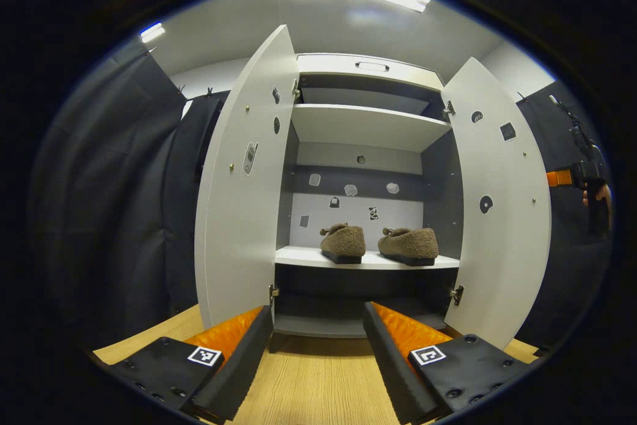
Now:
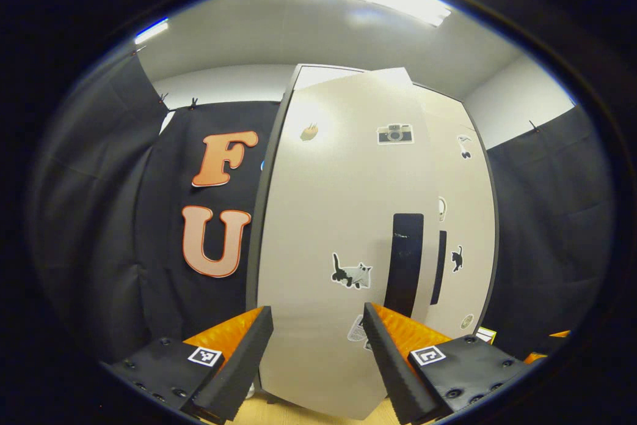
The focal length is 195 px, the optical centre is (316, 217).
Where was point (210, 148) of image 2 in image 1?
hidden
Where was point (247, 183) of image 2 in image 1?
hidden
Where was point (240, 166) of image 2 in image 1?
hidden
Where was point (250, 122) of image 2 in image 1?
hidden
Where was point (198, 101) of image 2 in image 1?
[213, 90]
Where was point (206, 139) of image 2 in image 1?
hidden
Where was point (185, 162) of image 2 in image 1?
[205, 142]
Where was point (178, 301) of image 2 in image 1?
hidden
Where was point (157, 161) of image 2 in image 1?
[181, 142]
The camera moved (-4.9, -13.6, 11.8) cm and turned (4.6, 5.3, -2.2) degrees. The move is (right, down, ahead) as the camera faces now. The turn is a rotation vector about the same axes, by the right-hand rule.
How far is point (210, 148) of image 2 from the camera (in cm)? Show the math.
Match in image 1: hidden, so can't triangulate
Depth by eye ~ 74.3 cm
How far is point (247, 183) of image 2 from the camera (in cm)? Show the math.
Match in image 1: hidden, so can't triangulate
Depth by eye ~ 75.3 cm
